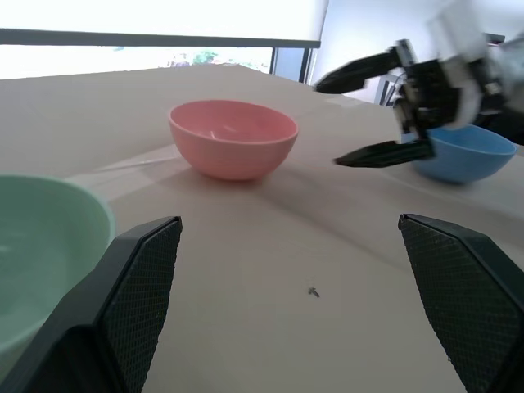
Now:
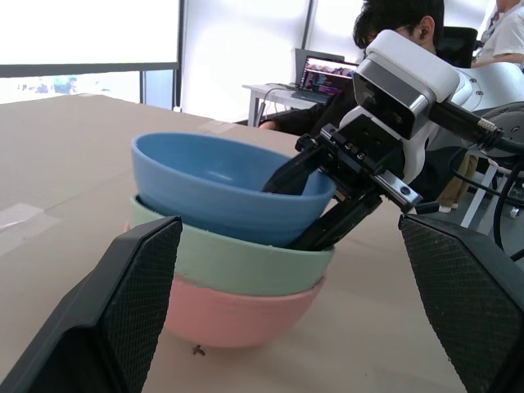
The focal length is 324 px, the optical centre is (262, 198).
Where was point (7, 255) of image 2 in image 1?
[160, 181]
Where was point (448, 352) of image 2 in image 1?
on the gripper
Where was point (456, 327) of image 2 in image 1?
on the gripper
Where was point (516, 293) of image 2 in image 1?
on the gripper
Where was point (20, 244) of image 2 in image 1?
[170, 175]
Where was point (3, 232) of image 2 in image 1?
[158, 164]
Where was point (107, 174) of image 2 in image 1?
hidden
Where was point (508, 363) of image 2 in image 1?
on the gripper
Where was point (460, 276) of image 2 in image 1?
on the gripper
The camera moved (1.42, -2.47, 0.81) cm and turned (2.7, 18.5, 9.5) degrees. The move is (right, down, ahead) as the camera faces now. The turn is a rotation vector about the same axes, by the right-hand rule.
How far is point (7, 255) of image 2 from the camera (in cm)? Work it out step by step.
Same point in image 1: (160, 181)
Lens distortion: small
With the camera's turn undone = (160, 181) rotated by (-2.7, -18.5, -9.5) degrees = (27, 225)
Disparity in y = 225 - 255 = -30 px
Pixels from centre = 225 - 198 = 27 px
Depth = (focal length · move down - pixels from centre · move ahead) / disparity = (324 · (-2.47) - 27 · 0.81) / (-30) = (-800.28 - 21.87) / (-30) = -822.15 / (-30) = 27.4 cm
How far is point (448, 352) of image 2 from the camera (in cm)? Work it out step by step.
Same point in image 1: it moves with the camera, so can't triangulate
Depth by eye ≈ 7.7 cm
